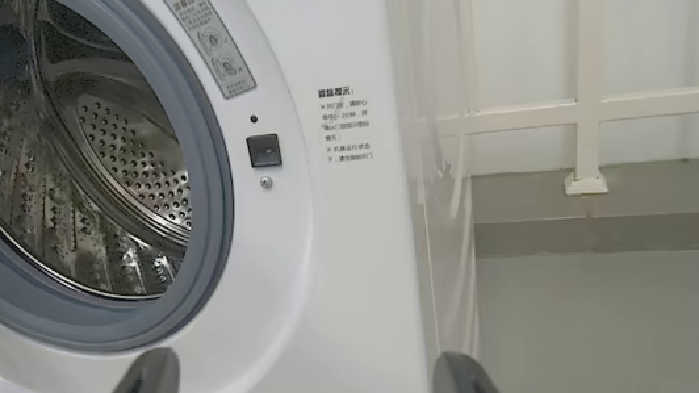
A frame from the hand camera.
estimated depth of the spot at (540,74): 121.1 centimetres
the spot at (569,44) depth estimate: 117.9 centimetres
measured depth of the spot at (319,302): 44.0 centimetres
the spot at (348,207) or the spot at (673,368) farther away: The spot at (673,368)
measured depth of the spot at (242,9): 38.7 centimetres
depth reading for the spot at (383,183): 39.8 centimetres
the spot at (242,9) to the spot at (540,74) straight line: 92.2 centimetres
